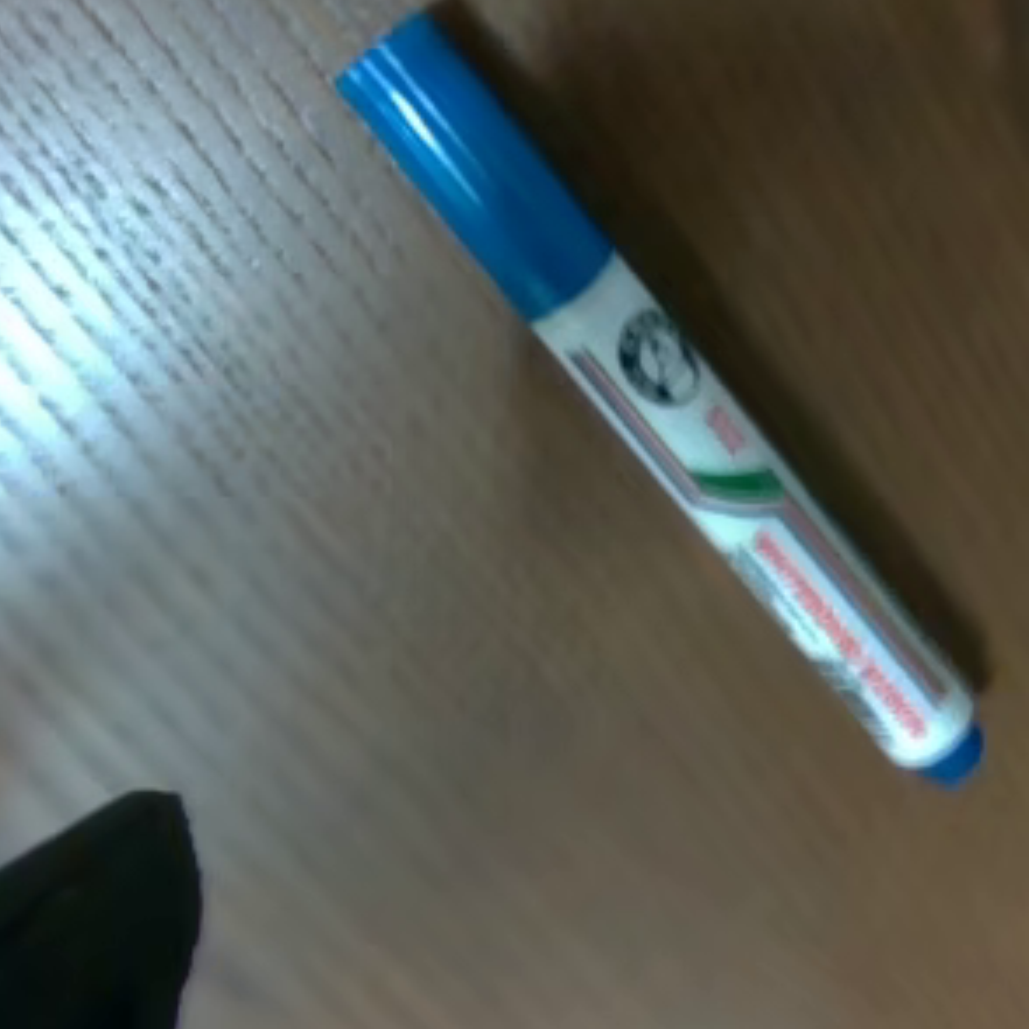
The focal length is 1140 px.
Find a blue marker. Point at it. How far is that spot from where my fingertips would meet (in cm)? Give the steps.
Where the fingertips would meet: pixel (612, 859), depth: about 9.5 cm
Blue marker: pixel (418, 92), depth: about 13.4 cm
Ahead = object depth - fingertip depth = 13.4 - 9.5 = 3.9 cm
Right of the fingertips: about -2.3 cm
Down from the fingertips: about -7.7 cm
Distance = sqrt(ahead^2 + right^2 + down^2) = sqrt(3.9^2 + (-2.3)^2 + (-7.7)^2) = 8.9 cm
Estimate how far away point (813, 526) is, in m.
0.162
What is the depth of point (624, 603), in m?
0.178
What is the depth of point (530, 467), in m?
0.167
